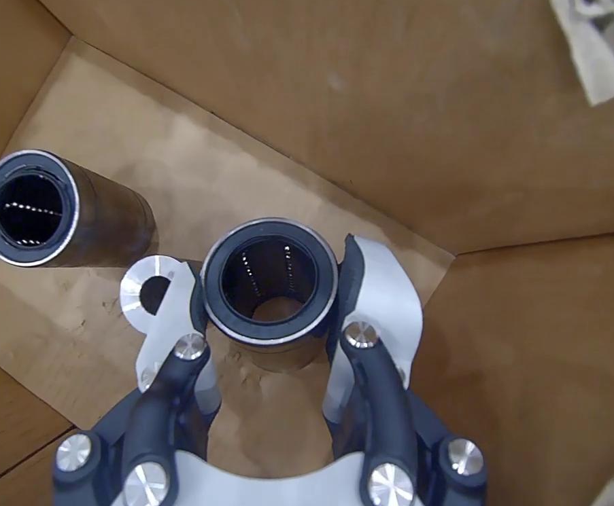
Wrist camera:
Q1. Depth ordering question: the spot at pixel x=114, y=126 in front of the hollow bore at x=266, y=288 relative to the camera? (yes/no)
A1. No

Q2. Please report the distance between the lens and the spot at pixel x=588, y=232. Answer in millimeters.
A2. 97 mm

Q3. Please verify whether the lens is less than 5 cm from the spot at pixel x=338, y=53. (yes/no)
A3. No

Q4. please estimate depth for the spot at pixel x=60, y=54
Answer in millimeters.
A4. 200 mm

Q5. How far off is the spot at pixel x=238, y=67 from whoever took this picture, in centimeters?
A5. 12 cm

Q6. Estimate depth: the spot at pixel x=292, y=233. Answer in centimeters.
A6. 12 cm

